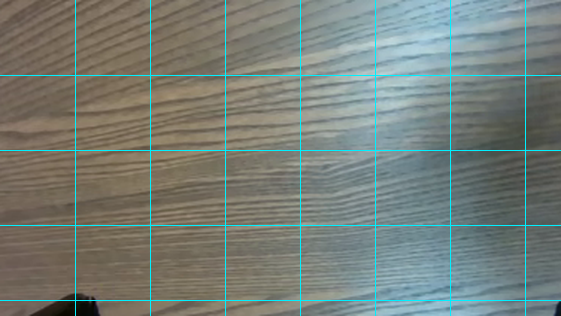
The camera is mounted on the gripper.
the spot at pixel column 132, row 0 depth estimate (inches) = 13.5
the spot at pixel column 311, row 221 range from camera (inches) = 13.1
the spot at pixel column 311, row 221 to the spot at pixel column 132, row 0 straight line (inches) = 7.8
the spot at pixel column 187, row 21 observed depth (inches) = 13.1
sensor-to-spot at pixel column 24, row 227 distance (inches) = 17.2
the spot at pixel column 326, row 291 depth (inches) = 13.5
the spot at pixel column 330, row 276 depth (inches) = 13.3
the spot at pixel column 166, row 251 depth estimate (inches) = 15.2
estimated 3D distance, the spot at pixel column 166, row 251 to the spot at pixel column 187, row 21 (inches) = 6.9
